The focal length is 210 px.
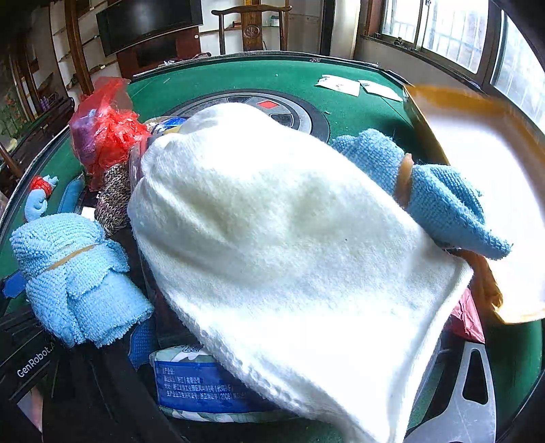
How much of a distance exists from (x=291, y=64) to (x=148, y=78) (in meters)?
0.456

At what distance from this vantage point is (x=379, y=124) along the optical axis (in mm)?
254

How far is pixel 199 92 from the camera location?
12.84 inches

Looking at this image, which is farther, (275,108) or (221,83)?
(221,83)

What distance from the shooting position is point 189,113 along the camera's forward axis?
0.870 ft

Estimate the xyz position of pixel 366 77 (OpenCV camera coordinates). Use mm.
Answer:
(260, -389, 419)

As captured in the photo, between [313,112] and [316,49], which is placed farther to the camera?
[316,49]

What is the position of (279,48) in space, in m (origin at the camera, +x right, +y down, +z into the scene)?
(0.107, -1.893, 1.702)

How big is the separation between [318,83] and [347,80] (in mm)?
98

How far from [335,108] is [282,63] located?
1.078 feet

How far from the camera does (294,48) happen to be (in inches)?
67.03

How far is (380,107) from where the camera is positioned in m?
0.297

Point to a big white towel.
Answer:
(293, 245)

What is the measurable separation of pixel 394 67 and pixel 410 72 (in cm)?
21.3

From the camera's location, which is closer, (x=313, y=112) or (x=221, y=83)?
(x=313, y=112)

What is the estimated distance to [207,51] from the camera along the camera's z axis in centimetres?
173.3

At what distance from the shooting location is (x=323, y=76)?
38.8 centimetres

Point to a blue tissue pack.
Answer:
(204, 382)

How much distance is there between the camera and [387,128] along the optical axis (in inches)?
9.82
